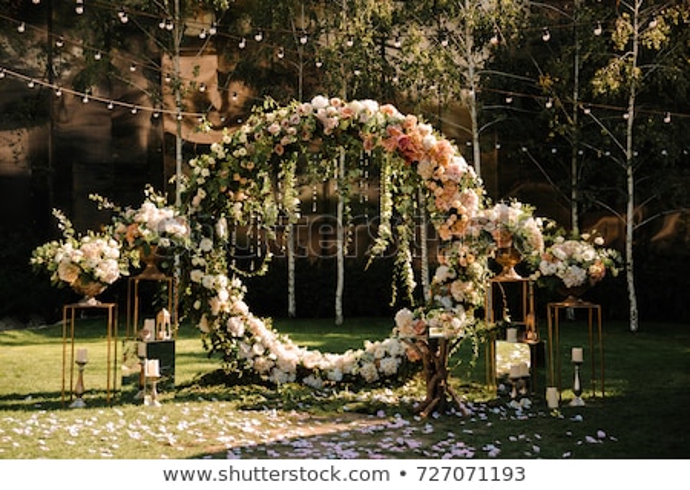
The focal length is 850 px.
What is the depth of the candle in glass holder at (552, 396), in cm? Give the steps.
Edges: (552, 386), (552, 409)
Physical size ≈ 17.7 cm
Apparent size = 409 - 386 = 23 px
Depth = focal length · physical size / apparent size = 850 · 17.7 / 23 = 654.1 cm
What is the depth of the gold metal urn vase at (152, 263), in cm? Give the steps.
Edges: (151, 245), (151, 280)
Physical size ≈ 30.4 cm
Apparent size = 280 - 245 = 35 px
Depth = focal length · physical size / apparent size = 850 · 30.4 / 35 = 738.3 cm
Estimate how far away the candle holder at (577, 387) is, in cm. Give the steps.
Edges: (580, 364), (576, 407)
Physical size ≈ 33.4 cm
Apparent size = √((580 - 576)² + (407 - 364)²) = 43 px
Depth = focal length · physical size / apparent size = 850 · 33.4 / 43 = 660.2 cm
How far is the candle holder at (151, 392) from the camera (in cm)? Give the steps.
Edges: (152, 377), (152, 406)
Physical size ≈ 23.8 cm
Apparent size = 406 - 377 = 29 px
Depth = focal length · physical size / apparent size = 850 · 23.8 / 29 = 697.6 cm
